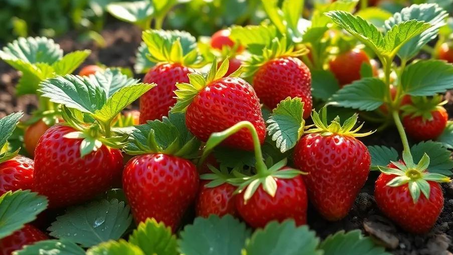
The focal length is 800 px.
The span of the green stem at (402, 132) from edge to edge is 0.003 m.
Along its longest axis, the strawberry calyx at (413, 175) measures 0.033 m.
From the image, the width of the strawberry at (161, 170) is estimated at 0.032 m.
Taking depth into account, the strawberry calyx at (413, 175) and the strawberry at (161, 170) are 0.114 m apart.
Width-wise, the ripe red strawberry at (332, 165) comes in at 0.034 m.
The overall length of the ripe red strawberry at (332, 165) works out to 0.050 m.
